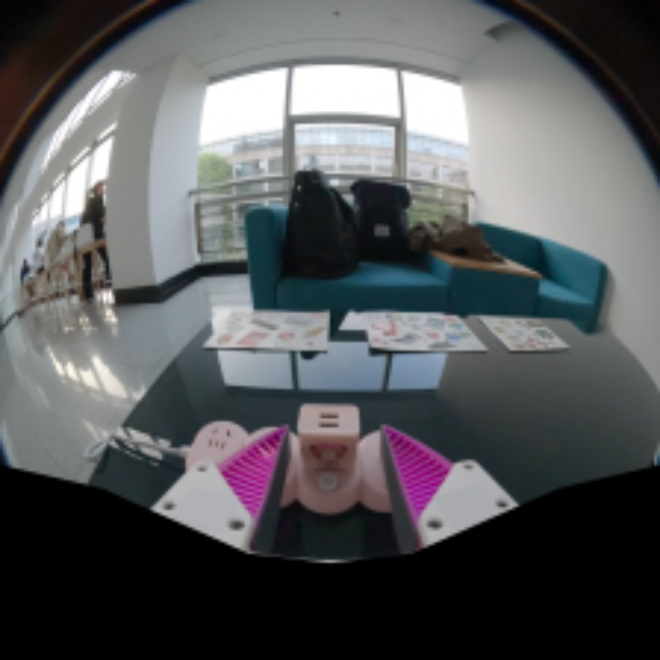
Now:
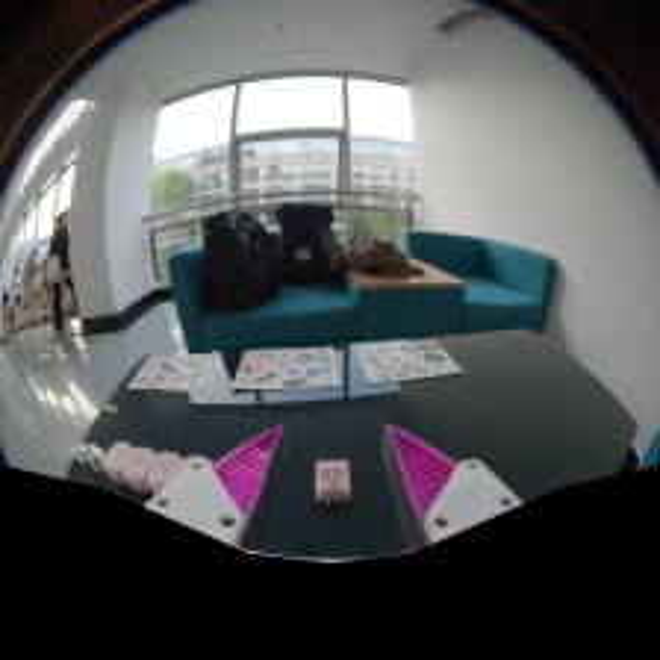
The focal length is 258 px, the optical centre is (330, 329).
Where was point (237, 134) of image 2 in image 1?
[291, 114]
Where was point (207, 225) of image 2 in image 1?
[300, 180]
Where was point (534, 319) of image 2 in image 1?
[587, 319]
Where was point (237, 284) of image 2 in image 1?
[326, 248]
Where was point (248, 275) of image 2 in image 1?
[339, 240]
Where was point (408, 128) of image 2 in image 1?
[461, 124]
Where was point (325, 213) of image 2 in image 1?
[402, 193]
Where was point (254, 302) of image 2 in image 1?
[342, 269]
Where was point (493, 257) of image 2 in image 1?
[551, 257]
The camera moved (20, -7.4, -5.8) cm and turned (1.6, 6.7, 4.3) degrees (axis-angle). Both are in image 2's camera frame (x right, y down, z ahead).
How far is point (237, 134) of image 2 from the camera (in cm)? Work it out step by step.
Match in image 1: (291, 114)
Lens distortion: too large to triangulate
Estimated depth ≈ 212.8 cm
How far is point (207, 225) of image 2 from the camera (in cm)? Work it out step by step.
Match in image 1: (300, 180)
Lens distortion: too large to triangulate
Estimated depth ≈ 73.1 cm
